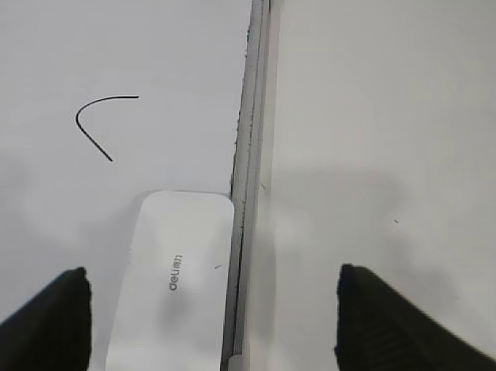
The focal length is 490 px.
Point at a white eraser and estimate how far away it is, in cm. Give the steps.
Pixel: (172, 295)
Endpoints: (121, 289), (225, 301)
Apparent size = sqrt((225 - 121)**2 + (301 - 289)**2) = 105 px
Actual size ~ 5.9 cm
Depth = focal length * actual size / apparent size = 490 * 5.9 / 105 = 27.5 cm
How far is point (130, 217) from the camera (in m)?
0.348
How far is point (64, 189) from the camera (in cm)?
36.3
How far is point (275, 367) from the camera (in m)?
0.295
